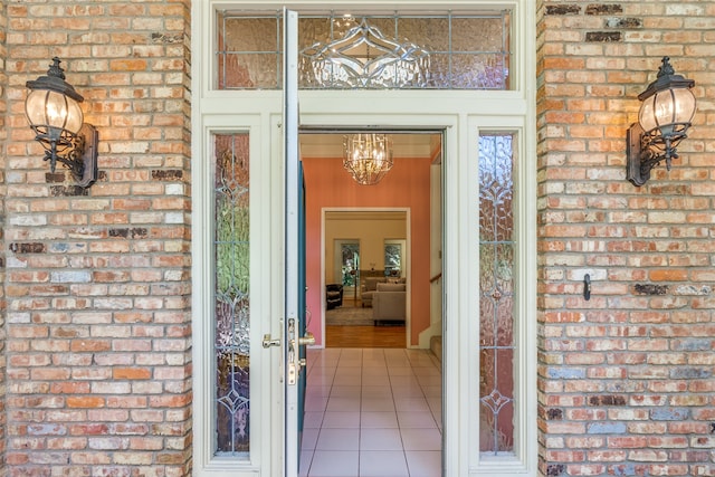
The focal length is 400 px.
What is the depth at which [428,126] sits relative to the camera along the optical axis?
6.95ft

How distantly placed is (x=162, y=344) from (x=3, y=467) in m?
0.95

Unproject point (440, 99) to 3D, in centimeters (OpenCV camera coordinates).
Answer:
(44, -72, 210)

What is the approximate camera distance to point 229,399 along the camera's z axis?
2143 mm

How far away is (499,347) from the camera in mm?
2135

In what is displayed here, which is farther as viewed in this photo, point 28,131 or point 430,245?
point 430,245

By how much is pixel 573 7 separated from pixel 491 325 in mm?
1644

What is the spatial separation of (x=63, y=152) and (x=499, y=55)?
2274 mm

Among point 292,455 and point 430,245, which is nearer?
point 292,455

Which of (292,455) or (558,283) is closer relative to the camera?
(292,455)

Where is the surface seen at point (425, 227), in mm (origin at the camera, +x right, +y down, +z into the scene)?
(1029, -170, 6113)

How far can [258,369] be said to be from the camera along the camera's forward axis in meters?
2.11

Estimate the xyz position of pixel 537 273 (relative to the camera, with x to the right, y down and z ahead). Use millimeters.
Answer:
(918, 176, 2043)

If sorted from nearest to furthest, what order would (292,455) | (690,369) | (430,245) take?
(292,455) → (690,369) → (430,245)

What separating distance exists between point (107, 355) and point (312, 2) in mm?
2059

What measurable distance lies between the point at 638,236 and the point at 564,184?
431 millimetres

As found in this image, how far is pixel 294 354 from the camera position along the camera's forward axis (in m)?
1.53

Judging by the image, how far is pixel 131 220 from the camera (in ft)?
6.42

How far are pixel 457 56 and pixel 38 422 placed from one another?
2.81m

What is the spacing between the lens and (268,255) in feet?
6.88

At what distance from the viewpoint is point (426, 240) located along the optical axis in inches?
240

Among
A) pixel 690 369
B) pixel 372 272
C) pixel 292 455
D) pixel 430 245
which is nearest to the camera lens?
pixel 292 455

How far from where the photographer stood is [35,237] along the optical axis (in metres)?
1.95
